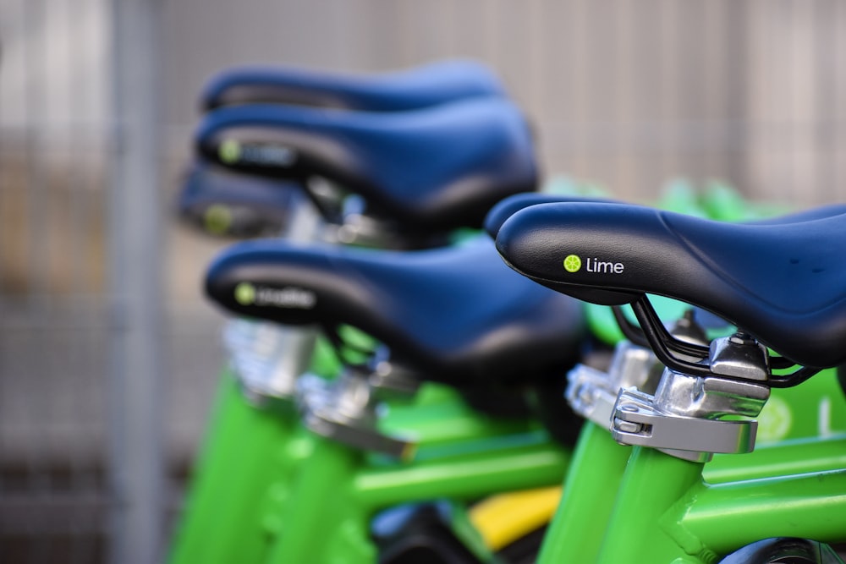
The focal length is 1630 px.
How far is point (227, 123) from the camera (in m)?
1.278
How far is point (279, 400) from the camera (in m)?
1.286
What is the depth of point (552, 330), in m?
1.077
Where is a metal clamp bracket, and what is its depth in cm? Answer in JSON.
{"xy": [678, 429], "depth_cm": 82.6}
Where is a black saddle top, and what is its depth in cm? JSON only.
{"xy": [409, 304], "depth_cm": 107.2}
